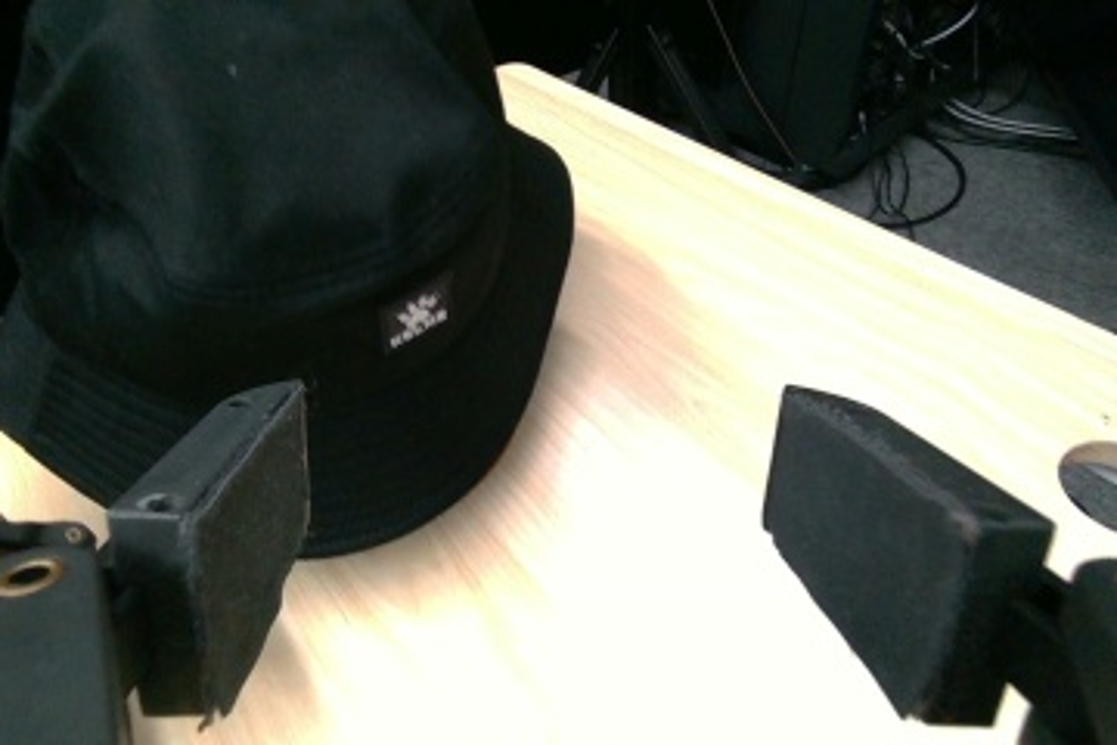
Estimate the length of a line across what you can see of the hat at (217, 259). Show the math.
Actual size: about 23.2 cm
Endpoints: (6, 237), (555, 296)
Apparent size = sqrt((555 - 6)^2 + (296 - 237)^2) = 552 px
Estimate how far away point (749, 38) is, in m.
1.333
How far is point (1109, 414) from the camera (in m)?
0.313
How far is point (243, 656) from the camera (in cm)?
7.8
